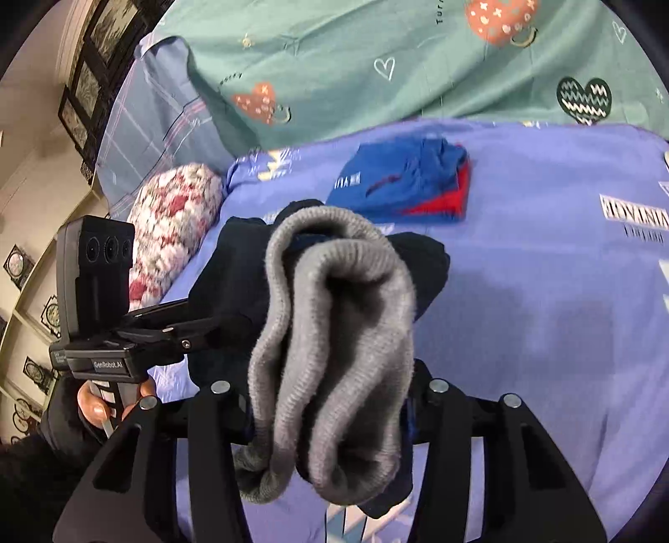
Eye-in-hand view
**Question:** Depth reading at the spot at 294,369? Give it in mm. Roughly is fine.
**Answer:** 68

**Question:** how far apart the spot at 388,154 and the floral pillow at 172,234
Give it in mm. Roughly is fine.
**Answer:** 591

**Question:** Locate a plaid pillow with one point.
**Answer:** 151,121

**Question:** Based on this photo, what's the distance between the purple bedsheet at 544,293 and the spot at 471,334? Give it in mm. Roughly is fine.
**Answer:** 101

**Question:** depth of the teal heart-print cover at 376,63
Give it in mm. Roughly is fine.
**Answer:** 374

